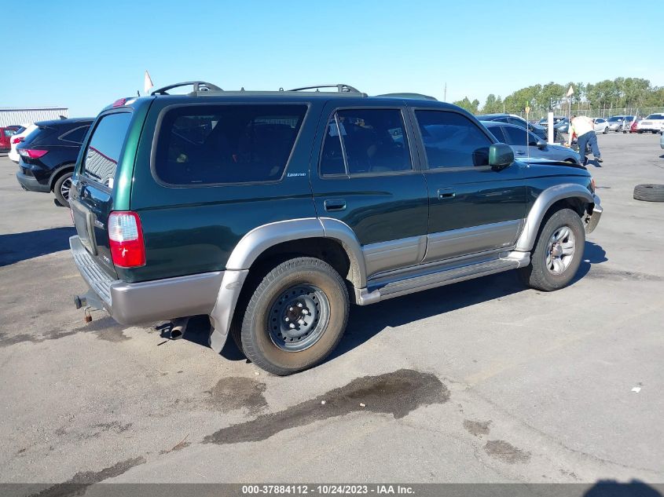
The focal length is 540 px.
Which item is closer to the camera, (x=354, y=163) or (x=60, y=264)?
(x=354, y=163)

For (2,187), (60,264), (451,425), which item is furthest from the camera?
(2,187)

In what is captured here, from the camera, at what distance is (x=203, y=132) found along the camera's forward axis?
3705mm

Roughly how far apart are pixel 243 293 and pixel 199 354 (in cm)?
89

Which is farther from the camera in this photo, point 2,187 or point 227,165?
point 2,187

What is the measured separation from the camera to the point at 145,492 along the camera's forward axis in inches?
111

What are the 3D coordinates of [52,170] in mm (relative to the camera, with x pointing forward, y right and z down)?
(11250, -5779, -1607)

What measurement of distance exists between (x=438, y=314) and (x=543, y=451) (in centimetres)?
220

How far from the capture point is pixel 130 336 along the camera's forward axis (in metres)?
4.83

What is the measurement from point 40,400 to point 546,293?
15.7 feet

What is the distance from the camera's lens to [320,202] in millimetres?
4012

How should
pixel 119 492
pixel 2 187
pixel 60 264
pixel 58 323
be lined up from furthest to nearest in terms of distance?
pixel 2 187 > pixel 60 264 > pixel 58 323 > pixel 119 492

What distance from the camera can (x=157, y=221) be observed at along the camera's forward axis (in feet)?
11.2

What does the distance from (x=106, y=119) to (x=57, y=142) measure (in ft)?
26.7

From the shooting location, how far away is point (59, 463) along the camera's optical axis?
10.1 ft

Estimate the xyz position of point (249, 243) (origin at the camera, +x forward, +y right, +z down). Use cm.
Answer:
(367, -56, -4)

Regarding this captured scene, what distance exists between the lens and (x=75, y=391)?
153 inches

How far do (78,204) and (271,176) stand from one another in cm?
163

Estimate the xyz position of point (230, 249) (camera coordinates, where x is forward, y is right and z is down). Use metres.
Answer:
(3.67, -0.68, 0.01)

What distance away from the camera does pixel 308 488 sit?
2822 millimetres

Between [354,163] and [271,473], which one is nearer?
[271,473]

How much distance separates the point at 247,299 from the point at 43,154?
9.33m

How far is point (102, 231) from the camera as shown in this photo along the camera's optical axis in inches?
142
